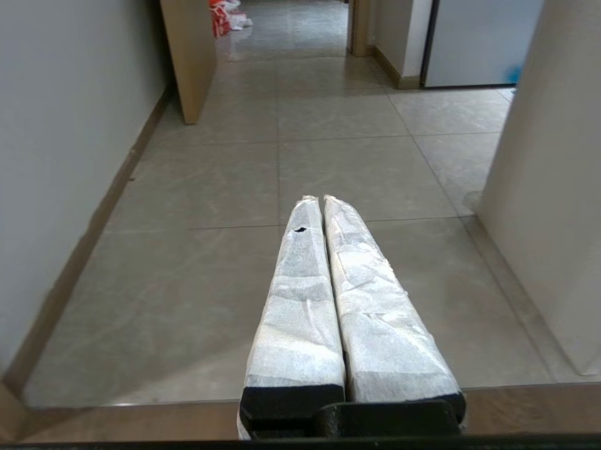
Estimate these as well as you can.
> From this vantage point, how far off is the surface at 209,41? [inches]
Looking through the camera, the surface at 209,41 is about 98 inches away.
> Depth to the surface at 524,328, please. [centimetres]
The estimated depth of the surface at 524,328 from the camera is 104 centimetres.
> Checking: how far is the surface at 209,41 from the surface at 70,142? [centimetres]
Going straight from the surface at 209,41 to the surface at 70,142 covers 157 centimetres.
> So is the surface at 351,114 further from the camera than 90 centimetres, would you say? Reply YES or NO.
YES
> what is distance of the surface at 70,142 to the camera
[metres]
From where the picture was taken, the surface at 70,142 is about 1.20 metres away.
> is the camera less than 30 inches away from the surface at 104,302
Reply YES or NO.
NO
